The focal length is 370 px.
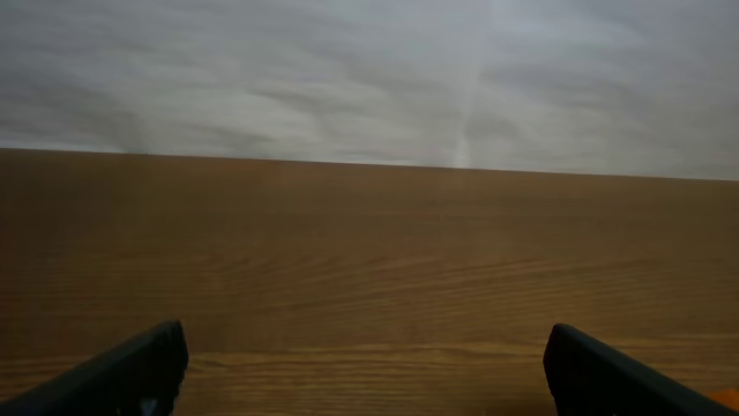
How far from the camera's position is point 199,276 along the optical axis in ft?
1.195

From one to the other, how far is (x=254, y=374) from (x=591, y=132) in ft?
2.214

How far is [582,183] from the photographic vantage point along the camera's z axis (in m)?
0.670

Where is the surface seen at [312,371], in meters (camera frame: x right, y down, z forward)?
(-0.039, 0.125, 0.286)

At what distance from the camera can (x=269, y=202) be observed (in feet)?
1.639

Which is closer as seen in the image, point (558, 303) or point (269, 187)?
point (558, 303)

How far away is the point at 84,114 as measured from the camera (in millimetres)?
554

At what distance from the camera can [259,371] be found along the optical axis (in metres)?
0.282

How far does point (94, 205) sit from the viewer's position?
453 mm

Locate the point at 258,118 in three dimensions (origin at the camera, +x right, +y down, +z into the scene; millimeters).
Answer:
(-165, -142, 587)

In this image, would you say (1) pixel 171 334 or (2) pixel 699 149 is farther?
(2) pixel 699 149

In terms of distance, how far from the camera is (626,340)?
345mm

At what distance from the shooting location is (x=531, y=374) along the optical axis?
30.2 centimetres

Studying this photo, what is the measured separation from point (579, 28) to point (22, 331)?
2.488 feet

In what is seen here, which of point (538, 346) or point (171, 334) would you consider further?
point (538, 346)

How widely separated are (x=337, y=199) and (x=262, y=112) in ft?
0.627

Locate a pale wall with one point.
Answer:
[370, 69]

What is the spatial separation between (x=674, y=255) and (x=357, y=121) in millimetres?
480
